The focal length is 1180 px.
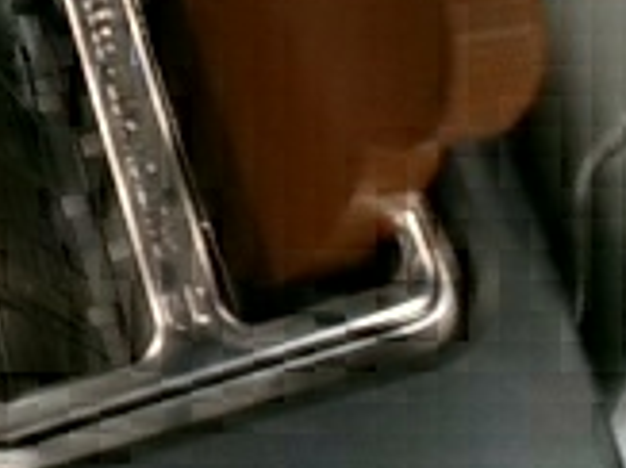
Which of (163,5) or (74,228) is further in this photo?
(74,228)

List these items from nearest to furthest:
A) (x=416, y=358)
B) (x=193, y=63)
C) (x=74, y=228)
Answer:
(x=416, y=358), (x=193, y=63), (x=74, y=228)

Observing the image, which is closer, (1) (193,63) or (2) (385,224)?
(2) (385,224)

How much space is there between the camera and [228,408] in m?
0.220

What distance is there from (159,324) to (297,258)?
0.096 feet

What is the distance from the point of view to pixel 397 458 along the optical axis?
0.701 ft

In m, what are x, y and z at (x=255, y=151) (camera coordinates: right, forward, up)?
(-0.011, 0.237, 0.017)

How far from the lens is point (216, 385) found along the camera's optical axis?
0.222 m

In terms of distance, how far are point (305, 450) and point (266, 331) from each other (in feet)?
0.075

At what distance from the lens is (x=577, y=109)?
7.99 inches

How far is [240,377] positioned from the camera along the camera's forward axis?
22.2 cm

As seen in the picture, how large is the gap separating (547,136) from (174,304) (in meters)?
0.075

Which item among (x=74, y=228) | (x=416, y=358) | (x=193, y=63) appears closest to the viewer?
(x=416, y=358)

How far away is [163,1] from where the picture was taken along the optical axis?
0.857 ft

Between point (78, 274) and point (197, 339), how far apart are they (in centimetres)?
11.8

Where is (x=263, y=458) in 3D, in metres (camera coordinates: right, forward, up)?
(-0.009, 0.216, -0.040)

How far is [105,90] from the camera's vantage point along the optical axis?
0.238m

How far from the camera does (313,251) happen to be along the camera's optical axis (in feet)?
0.730

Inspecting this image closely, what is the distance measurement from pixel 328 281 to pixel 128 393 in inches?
1.73

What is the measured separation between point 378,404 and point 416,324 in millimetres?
16

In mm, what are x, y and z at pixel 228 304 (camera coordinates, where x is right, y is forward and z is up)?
(-16, 227, -14)

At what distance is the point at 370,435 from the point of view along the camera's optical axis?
21.5 cm

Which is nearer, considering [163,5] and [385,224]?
[385,224]
